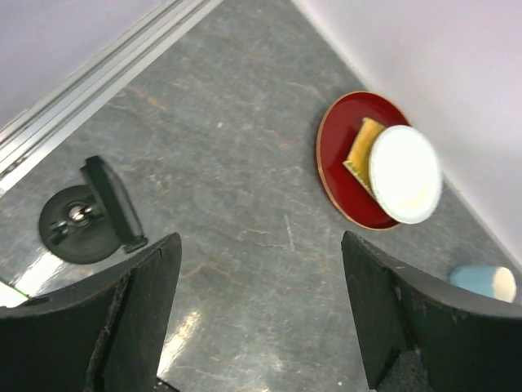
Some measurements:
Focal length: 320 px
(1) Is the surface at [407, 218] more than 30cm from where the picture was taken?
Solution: yes
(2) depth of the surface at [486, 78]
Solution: around 60cm
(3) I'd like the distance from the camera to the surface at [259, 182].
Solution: around 59cm
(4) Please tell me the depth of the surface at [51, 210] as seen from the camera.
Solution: around 43cm
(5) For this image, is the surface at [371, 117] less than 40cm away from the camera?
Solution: no
